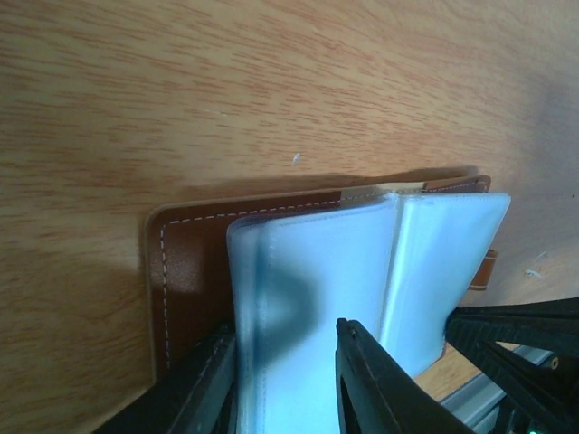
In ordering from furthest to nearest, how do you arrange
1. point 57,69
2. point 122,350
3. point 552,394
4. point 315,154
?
point 552,394
point 315,154
point 122,350
point 57,69

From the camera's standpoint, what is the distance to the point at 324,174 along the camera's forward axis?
0.108 meters

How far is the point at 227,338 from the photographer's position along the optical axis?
3.37 inches

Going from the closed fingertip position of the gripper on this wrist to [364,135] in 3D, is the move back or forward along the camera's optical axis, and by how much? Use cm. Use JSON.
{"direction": "forward", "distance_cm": 2.0}

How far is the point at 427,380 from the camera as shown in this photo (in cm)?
19.9

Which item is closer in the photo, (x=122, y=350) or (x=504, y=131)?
(x=122, y=350)

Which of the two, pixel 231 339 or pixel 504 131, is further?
pixel 504 131

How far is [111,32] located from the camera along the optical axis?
6.6 cm

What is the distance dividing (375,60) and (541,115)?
0.152 metres

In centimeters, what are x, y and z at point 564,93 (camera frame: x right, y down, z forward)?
(17.2, -7.5, 21.8)

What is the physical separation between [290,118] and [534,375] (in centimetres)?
18.1

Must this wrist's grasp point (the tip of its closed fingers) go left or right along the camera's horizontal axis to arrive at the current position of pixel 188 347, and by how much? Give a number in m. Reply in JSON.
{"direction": "left", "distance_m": 0.027}

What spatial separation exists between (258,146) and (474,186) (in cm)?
12.6

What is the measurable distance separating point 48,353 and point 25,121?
0.047 metres

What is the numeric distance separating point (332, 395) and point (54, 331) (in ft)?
0.283

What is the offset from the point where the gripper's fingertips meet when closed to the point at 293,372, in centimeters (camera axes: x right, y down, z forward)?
(0.1, 1.2, 0.7)

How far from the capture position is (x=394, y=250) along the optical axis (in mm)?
124

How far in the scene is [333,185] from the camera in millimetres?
112

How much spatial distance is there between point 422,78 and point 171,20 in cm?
9.1

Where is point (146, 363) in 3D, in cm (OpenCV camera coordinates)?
(-3.5, 3.7, 8.7)

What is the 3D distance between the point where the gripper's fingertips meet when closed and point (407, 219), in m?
0.057

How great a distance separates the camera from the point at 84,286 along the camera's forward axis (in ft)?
0.243

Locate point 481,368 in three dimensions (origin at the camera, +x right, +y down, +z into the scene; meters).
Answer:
(0.096, 0.076, 0.172)

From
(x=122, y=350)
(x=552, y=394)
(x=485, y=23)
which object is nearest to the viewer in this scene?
(x=122, y=350)

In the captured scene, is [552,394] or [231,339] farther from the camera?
[552,394]

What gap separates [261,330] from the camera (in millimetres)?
90

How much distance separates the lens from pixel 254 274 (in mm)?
84
